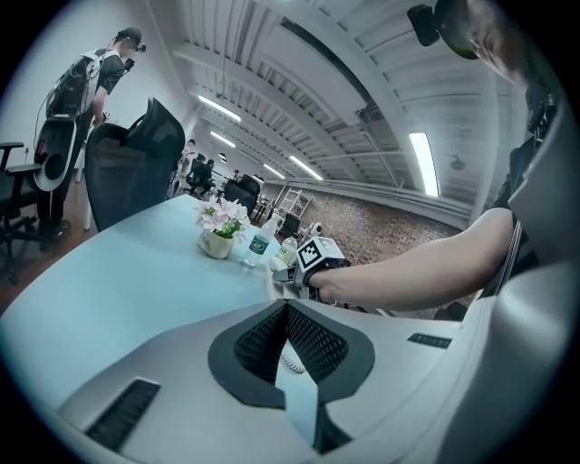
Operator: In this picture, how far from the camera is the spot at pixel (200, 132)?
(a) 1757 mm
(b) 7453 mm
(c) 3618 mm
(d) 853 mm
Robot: (c) 3618 mm
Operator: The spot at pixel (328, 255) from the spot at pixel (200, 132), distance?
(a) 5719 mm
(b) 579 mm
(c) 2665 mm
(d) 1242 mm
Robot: (a) 5719 mm
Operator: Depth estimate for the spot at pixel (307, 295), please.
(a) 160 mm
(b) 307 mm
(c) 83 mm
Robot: (b) 307 mm
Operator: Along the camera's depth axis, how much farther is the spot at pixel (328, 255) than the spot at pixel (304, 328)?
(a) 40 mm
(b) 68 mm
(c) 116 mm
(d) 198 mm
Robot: (d) 198 mm
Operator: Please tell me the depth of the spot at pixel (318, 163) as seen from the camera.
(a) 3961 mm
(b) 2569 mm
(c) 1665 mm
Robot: (a) 3961 mm
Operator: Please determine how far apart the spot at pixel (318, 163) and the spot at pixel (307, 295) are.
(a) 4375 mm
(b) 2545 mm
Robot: (a) 4375 mm
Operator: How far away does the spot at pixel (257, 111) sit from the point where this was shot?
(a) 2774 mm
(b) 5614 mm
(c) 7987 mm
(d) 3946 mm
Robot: (a) 2774 mm
